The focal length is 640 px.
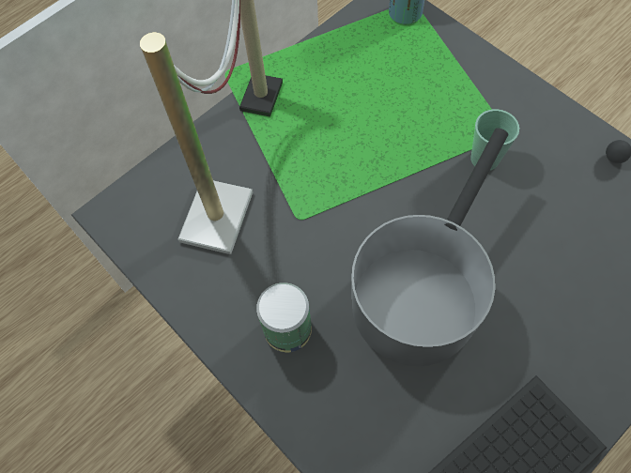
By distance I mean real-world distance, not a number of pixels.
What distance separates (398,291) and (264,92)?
44.1 centimetres

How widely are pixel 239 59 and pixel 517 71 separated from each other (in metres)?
0.67

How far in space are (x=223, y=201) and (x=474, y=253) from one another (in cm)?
41.9

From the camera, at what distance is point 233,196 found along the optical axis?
108.4 cm

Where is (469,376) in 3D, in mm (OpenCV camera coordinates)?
(229, 209, 958)

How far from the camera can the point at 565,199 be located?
1082mm

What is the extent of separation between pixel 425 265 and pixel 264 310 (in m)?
0.29

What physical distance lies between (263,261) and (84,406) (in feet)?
3.24

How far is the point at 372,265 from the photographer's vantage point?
1036mm

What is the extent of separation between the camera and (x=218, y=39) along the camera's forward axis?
4.714 feet

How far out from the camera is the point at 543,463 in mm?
890

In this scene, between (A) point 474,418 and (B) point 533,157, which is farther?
(B) point 533,157

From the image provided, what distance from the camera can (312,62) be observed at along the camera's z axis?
4.016 ft

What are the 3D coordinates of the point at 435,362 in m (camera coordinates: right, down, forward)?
(0.178, 0.188, 0.961)

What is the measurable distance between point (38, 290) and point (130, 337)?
330 mm

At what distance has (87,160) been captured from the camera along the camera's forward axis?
1387 mm

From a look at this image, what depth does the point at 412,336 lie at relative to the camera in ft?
3.23

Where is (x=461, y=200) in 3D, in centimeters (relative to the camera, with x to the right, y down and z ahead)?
(21.5, -5.3, 95.1)

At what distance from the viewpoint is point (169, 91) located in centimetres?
76.1
